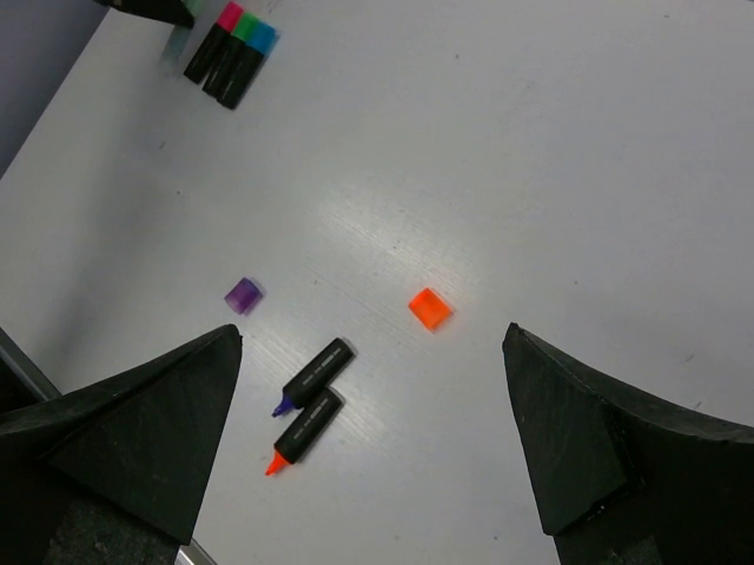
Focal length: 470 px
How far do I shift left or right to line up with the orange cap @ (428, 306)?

The sideways correction needed to align the end effector with the orange cap @ (428, 306) is 4.2 centimeters right.

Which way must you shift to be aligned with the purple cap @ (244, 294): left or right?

The purple cap @ (244, 294) lies to the gripper's left.

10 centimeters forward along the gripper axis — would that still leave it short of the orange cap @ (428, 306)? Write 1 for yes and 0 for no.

1

